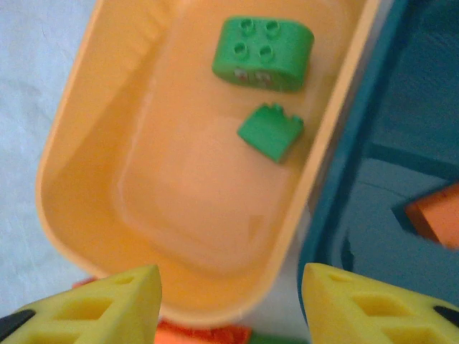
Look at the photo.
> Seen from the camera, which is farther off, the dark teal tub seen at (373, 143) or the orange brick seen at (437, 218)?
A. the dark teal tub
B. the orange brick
A
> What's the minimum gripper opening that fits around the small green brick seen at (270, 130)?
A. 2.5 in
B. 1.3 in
B
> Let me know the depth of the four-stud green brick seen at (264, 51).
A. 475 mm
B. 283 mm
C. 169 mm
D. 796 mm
C
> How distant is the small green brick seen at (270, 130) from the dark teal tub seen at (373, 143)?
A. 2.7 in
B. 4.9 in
A
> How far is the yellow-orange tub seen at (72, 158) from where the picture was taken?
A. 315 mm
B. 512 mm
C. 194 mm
C
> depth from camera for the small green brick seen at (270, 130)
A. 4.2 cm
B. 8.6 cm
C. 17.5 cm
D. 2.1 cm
C
